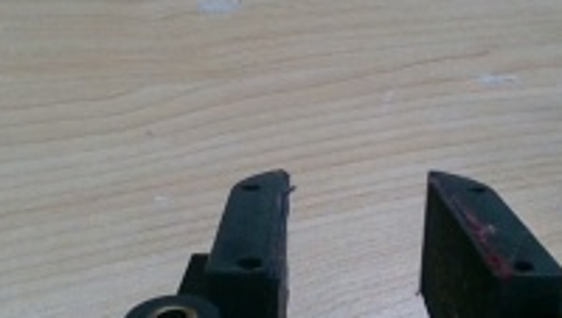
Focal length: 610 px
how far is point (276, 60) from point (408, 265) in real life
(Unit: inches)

4.3 inches.

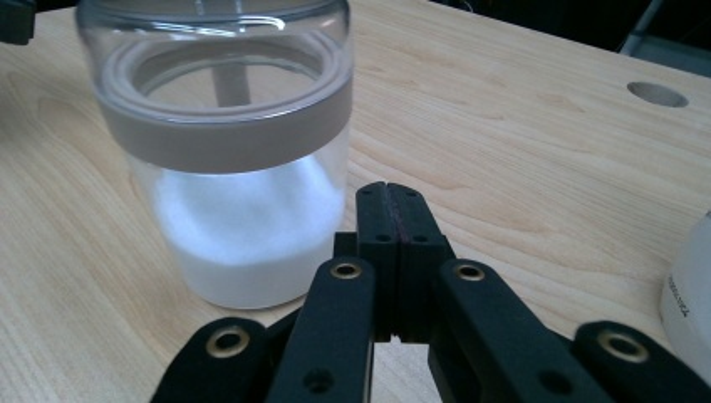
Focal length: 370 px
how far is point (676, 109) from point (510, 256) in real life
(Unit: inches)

10.3 inches.

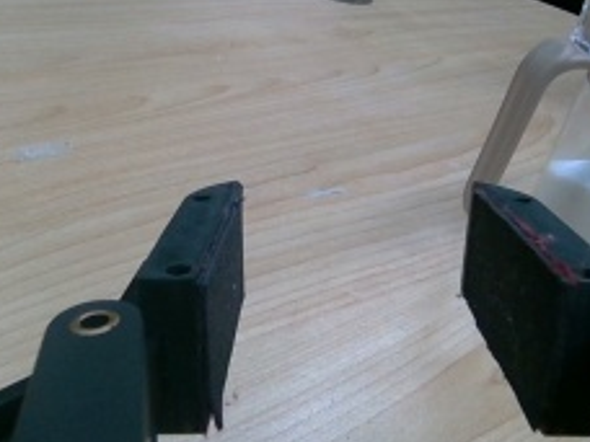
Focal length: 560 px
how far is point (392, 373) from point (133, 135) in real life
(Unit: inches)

6.6 inches.

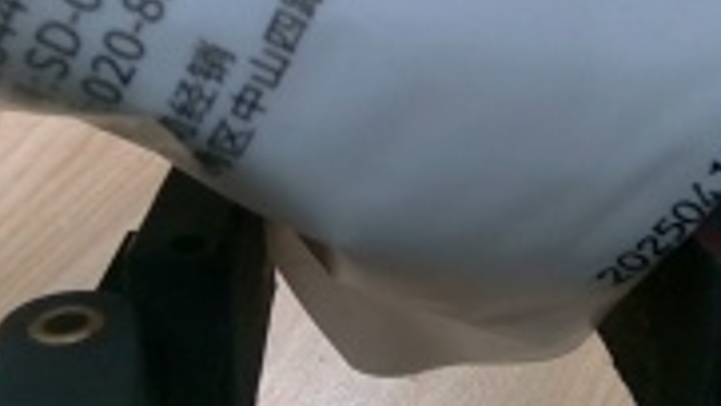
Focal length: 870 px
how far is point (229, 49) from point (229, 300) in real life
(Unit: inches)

0.9 inches.

